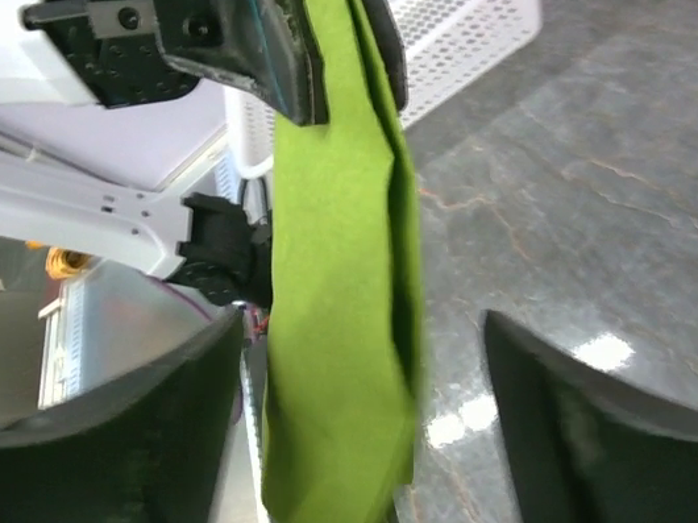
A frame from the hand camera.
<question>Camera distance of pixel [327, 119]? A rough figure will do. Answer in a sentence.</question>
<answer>The depth is 9 centimetres.</answer>
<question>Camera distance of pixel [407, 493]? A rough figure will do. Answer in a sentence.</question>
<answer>The depth is 41 centimetres.</answer>
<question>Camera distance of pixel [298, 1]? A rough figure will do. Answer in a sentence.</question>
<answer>The depth is 9 centimetres.</answer>
